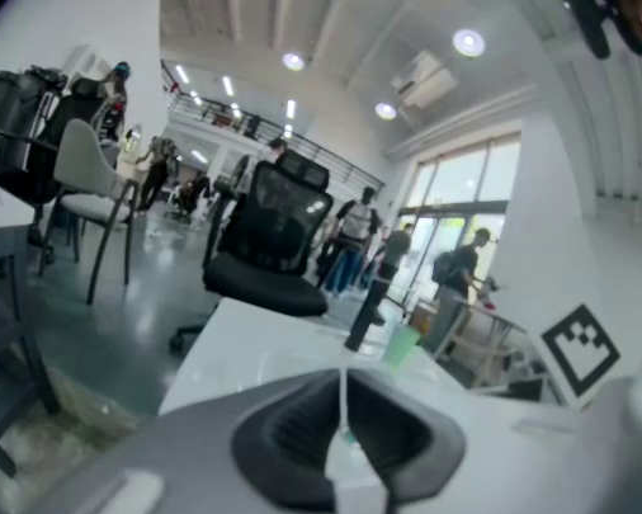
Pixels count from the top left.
Query: Estimate the distance between the camera and the surface at (416, 202).
Options: 7.33 m | 4.75 m | 3.08 m | 11.31 m
Result: 4.75 m
Query: delta depth the surface at (492, 144) vs the surface at (294, 234)?
Options: 1.71 m | 2.68 m
Result: 1.71 m
Query: Give me the depth of the surface at (378, 156).
Options: 9.03 m | 5.65 m
Result: 5.65 m
Query: What distance separates the surface at (165, 310) from the surface at (378, 156)?
Options: 6.47 m | 3.95 m | 1.47 m | 2.41 m
Result: 6.47 m
Query: What's the z-distance of the surface at (447, 322) from the camera?
Options: 0.62 m | 0.97 m | 1.52 m | 0.39 m
Result: 1.52 m
Query: depth of the surface at (165, 310)
Options: 0.62 m | 0.96 m
Result: 0.96 m
